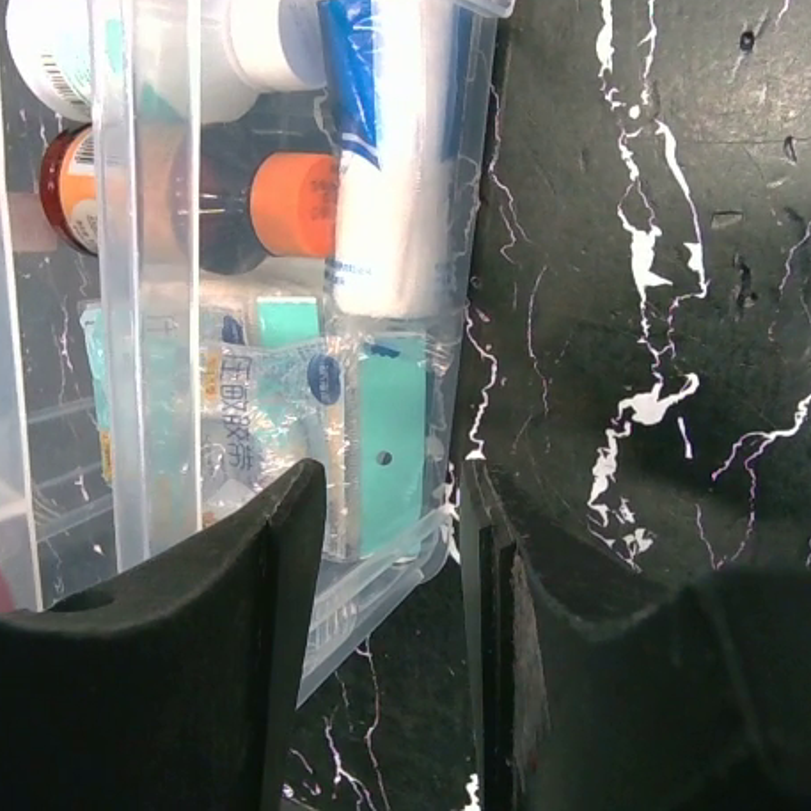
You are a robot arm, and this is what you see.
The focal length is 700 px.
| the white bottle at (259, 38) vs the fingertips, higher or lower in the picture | Higher. |
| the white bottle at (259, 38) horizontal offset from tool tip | Left by 0.033 m. |
